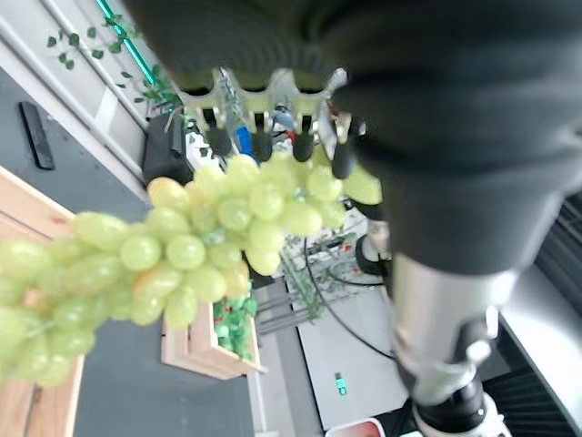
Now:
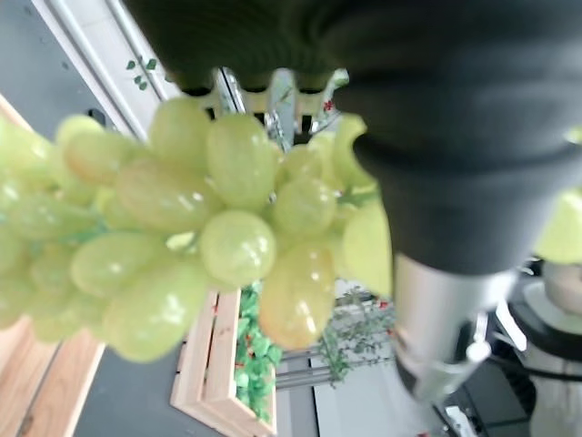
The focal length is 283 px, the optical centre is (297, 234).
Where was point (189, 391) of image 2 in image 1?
[176, 348]
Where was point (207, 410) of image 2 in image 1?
[195, 360]
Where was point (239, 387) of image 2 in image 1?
[221, 337]
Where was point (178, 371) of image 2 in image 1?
[164, 334]
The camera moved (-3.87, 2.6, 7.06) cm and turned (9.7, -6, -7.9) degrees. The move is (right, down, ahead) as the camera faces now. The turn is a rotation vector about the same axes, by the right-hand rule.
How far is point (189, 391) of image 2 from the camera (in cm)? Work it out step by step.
Match in image 1: (176, 348)
Lens distortion: small
With the camera's turn undone = (176, 348) rotated by (-9.7, 6, 7.9) degrees = (183, 385)
Shift in x = 183 − 189 = -6 px, too small to triangulate
Depth by eye ≈ 58.9 cm
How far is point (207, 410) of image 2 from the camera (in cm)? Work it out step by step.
Match in image 1: (195, 360)
Lens distortion: small
With the camera's turn undone = (195, 360) rotated by (-9.7, 6, 7.9) degrees = (199, 402)
Shift in x = 199 − 207 = -8 px, too small to triangulate
Depth by eye ≈ 60.0 cm
